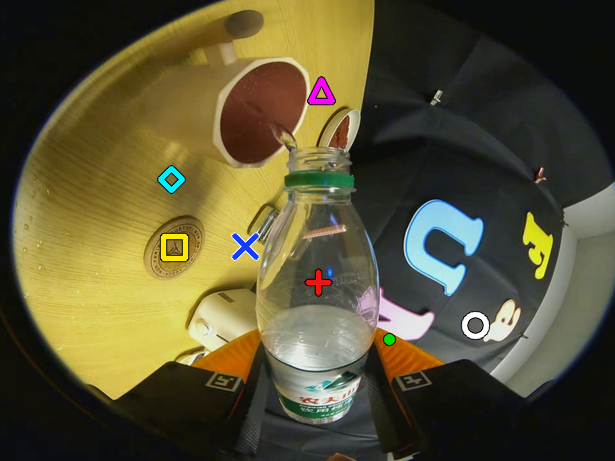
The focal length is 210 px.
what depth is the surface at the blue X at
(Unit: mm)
420 mm

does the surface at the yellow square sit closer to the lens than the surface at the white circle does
Yes

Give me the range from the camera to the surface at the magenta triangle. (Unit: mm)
318 mm

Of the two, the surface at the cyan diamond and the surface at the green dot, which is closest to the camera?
The surface at the green dot

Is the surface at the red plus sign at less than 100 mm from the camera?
Yes

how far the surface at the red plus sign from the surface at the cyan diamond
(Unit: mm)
195 mm

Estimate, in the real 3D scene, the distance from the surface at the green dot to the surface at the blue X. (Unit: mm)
368 mm

